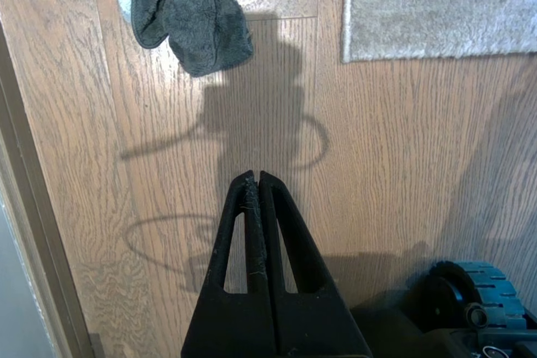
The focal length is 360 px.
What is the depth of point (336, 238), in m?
0.54
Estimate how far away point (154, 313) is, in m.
0.59
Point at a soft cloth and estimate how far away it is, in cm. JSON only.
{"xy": [202, 23], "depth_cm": 35.3}
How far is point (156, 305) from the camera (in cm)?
58.6
